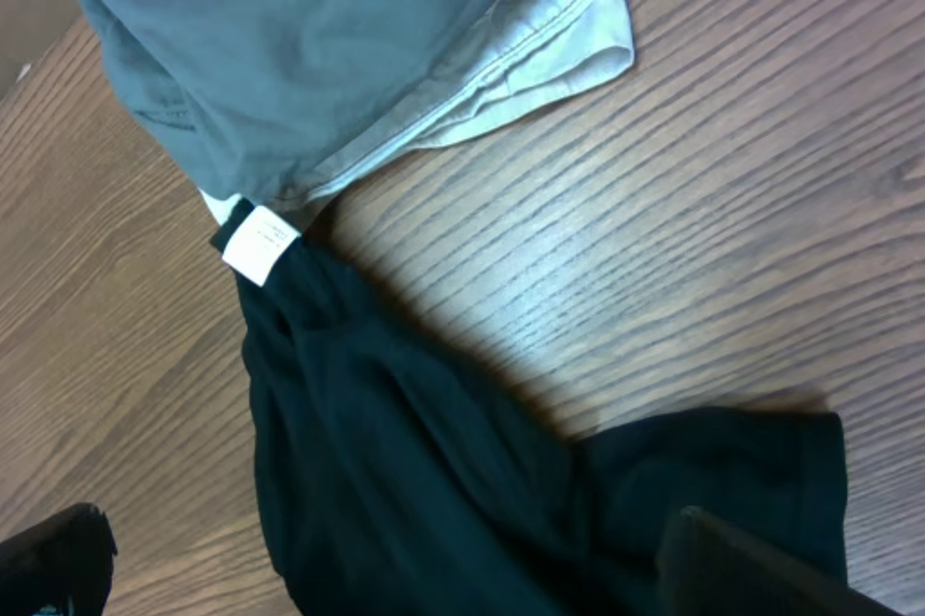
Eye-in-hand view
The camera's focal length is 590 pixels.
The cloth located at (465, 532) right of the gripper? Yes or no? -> Yes
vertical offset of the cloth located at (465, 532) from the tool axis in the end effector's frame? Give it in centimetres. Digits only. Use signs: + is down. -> 15.3
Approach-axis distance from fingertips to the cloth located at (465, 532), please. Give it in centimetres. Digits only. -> 15.8
